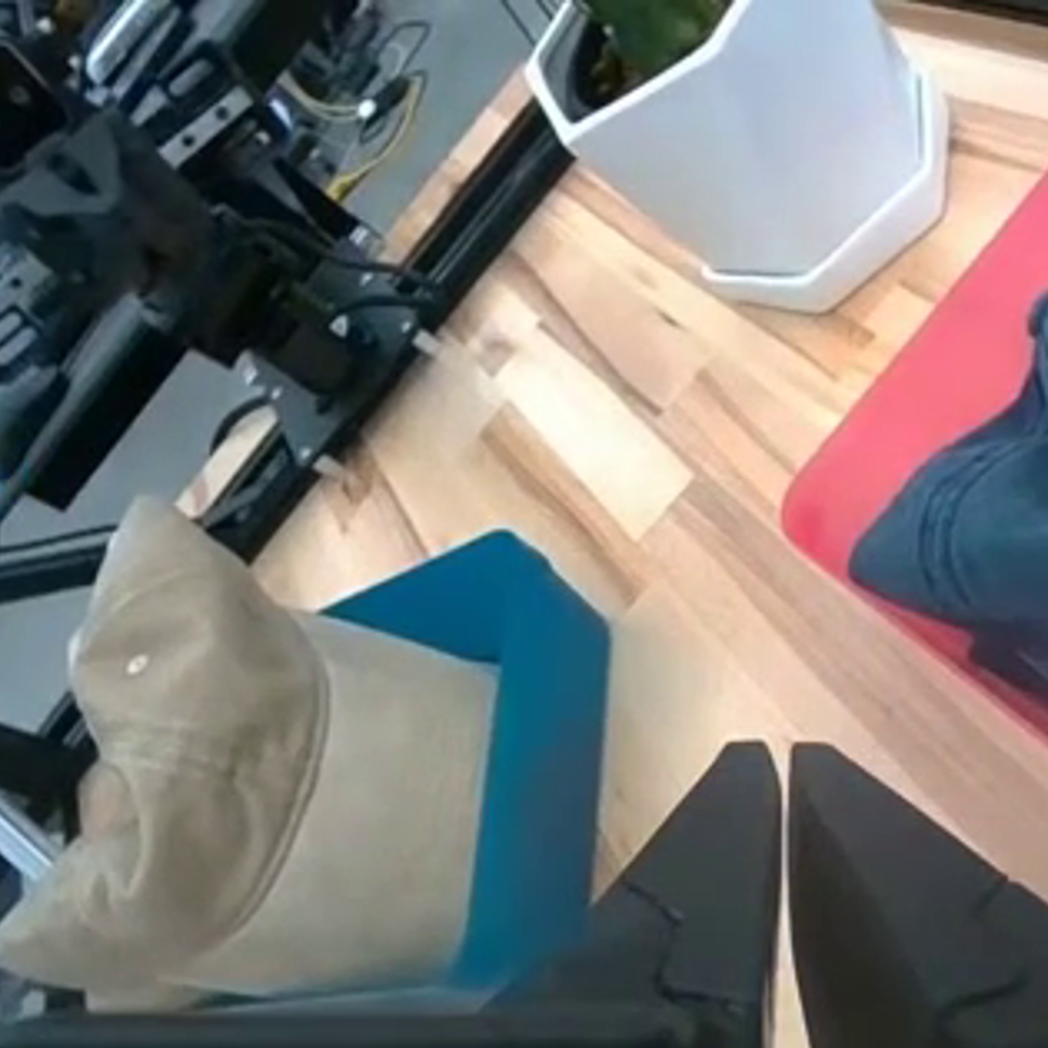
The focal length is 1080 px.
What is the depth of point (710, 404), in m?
0.52
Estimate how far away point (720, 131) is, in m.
0.41
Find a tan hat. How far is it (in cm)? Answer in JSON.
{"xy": [264, 876], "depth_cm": 39.7}
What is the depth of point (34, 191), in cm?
47.1
